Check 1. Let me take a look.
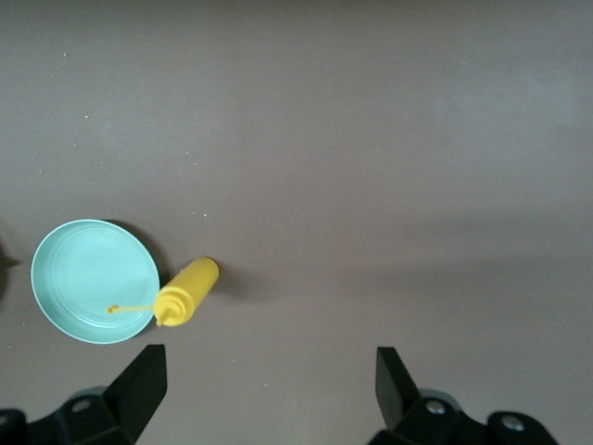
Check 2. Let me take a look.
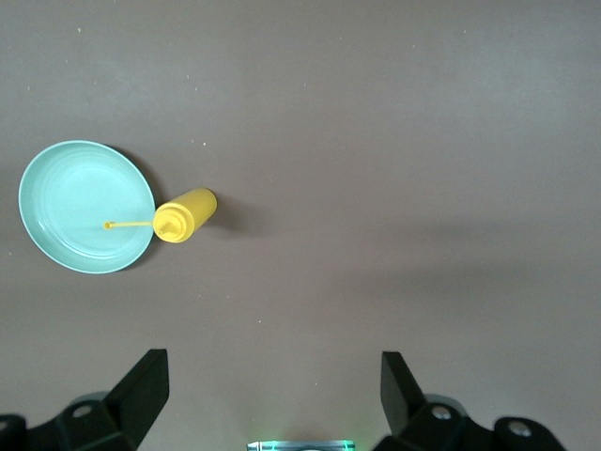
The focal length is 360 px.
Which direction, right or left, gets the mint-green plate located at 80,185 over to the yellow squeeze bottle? right
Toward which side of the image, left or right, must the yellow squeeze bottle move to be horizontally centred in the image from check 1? right
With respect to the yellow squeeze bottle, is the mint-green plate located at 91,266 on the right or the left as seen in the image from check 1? left
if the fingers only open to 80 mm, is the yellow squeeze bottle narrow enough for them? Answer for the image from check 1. yes
